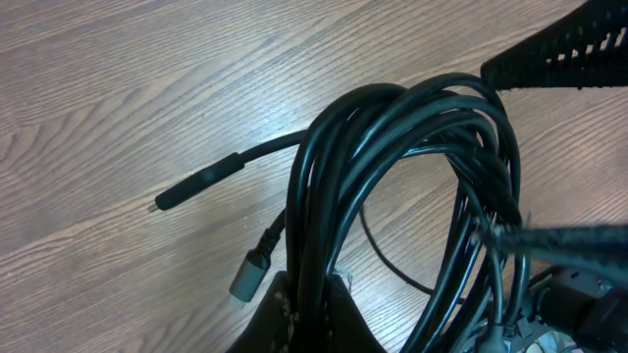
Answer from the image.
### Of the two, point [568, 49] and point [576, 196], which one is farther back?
Point [576, 196]

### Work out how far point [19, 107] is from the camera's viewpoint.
About 36.8 centimetres

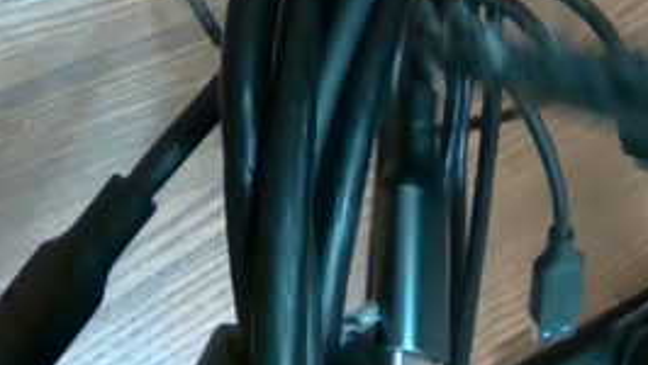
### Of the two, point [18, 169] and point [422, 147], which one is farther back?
Point [18, 169]

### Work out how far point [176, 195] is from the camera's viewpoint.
About 44.3 centimetres

